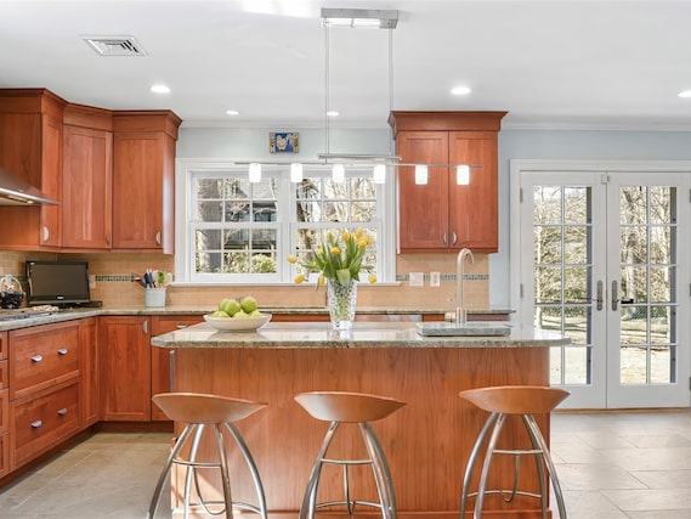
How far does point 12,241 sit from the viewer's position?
4351 millimetres

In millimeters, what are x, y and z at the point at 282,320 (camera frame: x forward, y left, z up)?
(4591, 486, -468)

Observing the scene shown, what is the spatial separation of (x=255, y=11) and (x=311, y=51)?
60 centimetres

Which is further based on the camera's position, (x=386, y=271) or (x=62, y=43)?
(x=386, y=271)

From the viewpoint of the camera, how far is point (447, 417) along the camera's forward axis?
2.77 m

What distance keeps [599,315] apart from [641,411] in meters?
0.90

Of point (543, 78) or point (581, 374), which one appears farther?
point (581, 374)

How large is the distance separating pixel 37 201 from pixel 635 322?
4942mm

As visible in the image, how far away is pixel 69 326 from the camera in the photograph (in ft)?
13.4

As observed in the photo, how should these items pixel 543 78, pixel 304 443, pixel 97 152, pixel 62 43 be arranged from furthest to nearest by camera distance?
1. pixel 97 152
2. pixel 543 78
3. pixel 62 43
4. pixel 304 443

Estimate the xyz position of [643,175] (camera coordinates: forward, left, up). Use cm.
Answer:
(528, -264, 74)

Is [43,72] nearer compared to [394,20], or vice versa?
[394,20]

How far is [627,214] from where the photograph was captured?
5.26m

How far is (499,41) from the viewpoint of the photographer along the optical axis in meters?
3.36

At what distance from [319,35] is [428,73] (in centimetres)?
91

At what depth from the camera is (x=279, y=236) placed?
17.4ft

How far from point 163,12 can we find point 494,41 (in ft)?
5.89

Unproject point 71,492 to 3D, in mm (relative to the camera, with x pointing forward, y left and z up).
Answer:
(3268, 1503, -1277)

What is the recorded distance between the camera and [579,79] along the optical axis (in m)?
4.03

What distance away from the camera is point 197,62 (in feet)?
12.2

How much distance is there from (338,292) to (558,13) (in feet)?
5.88

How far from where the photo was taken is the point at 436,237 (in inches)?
192

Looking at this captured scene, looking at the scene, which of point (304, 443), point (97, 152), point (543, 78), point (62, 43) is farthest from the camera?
point (97, 152)
